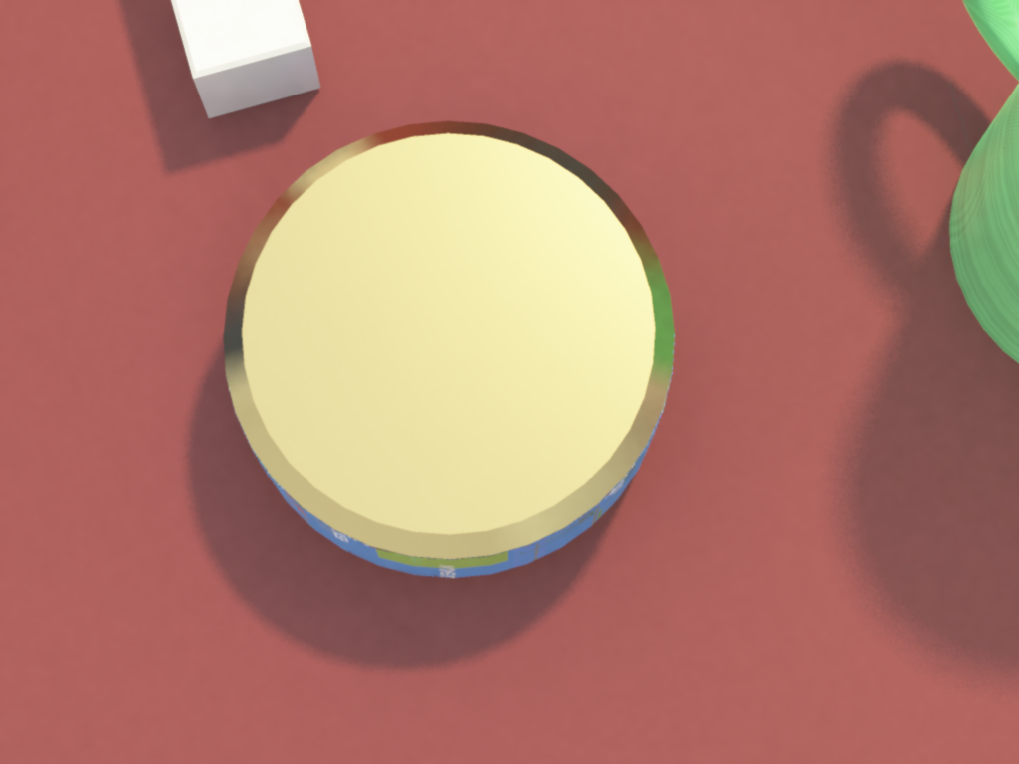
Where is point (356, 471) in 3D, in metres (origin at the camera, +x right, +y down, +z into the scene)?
(-0.028, 0.016, 0.393)

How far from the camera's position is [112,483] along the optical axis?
42.8 centimetres

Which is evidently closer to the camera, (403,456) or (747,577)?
(403,456)

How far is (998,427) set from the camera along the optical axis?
431mm

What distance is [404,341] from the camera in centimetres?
39.9

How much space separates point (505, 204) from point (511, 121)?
1.79 inches

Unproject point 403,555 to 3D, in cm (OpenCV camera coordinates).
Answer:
(-2.0, 3.2, 39.5)

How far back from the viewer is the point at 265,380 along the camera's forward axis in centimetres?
39.7

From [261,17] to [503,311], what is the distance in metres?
0.079

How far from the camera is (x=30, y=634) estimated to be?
1.382 feet

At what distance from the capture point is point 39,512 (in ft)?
1.399

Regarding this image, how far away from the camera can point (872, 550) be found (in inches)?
16.77

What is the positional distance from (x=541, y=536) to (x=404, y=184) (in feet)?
0.235

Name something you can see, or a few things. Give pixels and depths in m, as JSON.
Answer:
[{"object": "can", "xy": [449, 347], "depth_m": 0.398}]

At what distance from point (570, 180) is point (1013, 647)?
127 millimetres

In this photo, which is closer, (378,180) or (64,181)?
(378,180)

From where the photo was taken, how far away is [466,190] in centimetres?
40.5

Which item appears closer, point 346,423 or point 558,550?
point 346,423
